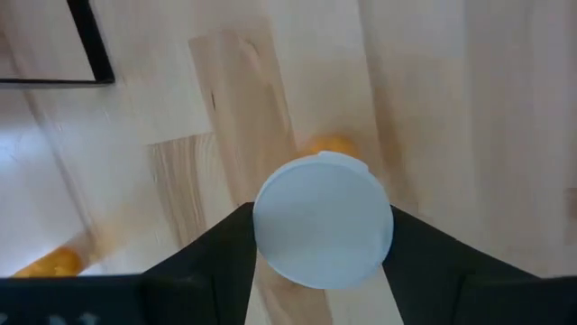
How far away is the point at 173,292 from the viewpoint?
44 mm

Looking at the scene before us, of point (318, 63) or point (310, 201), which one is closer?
point (310, 201)

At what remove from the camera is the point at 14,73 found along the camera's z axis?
161 millimetres

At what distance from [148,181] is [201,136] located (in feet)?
0.144

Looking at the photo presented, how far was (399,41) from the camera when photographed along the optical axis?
138mm

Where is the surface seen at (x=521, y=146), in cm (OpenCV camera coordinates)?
(11.4, -0.9, 14.4)

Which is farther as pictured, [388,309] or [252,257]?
[388,309]

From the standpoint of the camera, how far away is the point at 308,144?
0.505 ft

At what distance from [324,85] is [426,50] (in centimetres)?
5.1

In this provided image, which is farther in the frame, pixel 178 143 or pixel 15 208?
pixel 15 208

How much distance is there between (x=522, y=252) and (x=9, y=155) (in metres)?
0.300

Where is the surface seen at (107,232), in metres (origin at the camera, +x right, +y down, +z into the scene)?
(-0.115, 0.042, 0.181)

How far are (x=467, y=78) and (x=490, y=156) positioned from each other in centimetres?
4.1

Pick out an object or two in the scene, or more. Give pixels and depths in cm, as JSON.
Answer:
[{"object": "white cap", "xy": [324, 234], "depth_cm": 9.3}]

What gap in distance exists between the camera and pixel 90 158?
0.170 m

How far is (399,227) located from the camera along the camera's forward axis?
0.284 feet

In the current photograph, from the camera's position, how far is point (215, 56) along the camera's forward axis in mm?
148

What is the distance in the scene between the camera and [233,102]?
0.501ft
